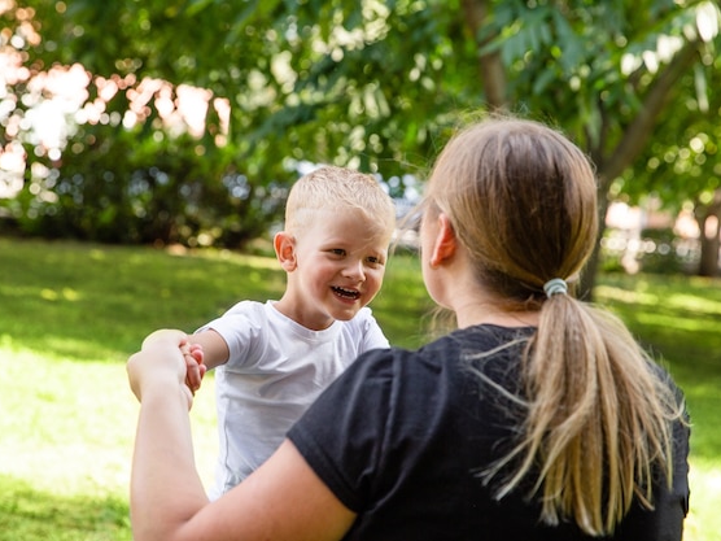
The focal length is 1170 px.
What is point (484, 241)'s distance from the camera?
1791 millimetres

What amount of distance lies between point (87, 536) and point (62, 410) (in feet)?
7.13

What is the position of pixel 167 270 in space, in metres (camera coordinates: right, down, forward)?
(-2.64, 0.00, 16.08)

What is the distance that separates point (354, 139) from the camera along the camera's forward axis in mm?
10969

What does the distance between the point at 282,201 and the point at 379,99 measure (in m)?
10.9

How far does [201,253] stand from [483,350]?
18483 mm

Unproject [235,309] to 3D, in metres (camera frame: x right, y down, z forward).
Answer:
(-0.28, 0.09, 2.62)

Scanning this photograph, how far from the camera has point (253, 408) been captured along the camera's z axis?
8.54 ft

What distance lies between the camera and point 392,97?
10345 millimetres

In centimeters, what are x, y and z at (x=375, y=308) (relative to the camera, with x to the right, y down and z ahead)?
(18, 46, 1421)

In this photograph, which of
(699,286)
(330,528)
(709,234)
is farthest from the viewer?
(709,234)

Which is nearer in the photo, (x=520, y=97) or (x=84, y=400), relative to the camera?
(x=84, y=400)

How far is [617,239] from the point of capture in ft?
105

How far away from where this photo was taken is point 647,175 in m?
15.8

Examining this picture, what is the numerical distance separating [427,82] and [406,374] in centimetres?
956

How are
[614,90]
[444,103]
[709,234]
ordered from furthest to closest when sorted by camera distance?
1. [709,234]
2. [444,103]
3. [614,90]

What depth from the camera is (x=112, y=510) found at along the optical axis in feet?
16.0

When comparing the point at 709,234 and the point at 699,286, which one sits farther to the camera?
the point at 709,234

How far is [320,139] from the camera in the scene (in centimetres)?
1344

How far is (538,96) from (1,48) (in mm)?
11654

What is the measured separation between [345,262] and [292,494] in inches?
41.0

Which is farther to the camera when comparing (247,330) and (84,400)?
(84,400)

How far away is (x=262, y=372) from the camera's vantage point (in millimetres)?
2595
